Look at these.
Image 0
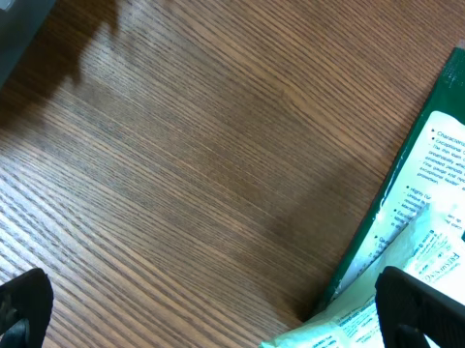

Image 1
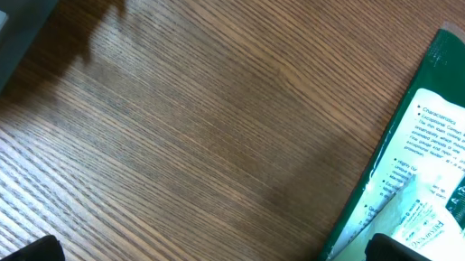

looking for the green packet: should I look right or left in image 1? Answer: right
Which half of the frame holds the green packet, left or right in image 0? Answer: right
